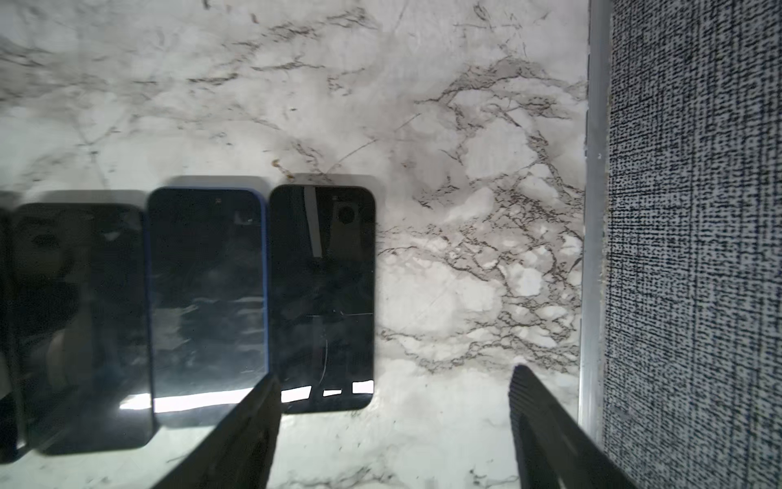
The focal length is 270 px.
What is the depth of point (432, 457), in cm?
20.9
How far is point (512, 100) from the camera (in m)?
0.206
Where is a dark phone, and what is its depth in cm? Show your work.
Pixel: (80, 327)
Opposite edges: (73, 204), (86, 451)
Size in pixels = √((86 − 73)² + (451 − 204)²) = 247 px
Actual size ≈ 14.5 cm
Distance = focal length × actual size ÷ size in pixels = 270 × 14.5 ÷ 247 = 15.9 cm
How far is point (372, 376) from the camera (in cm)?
19.3
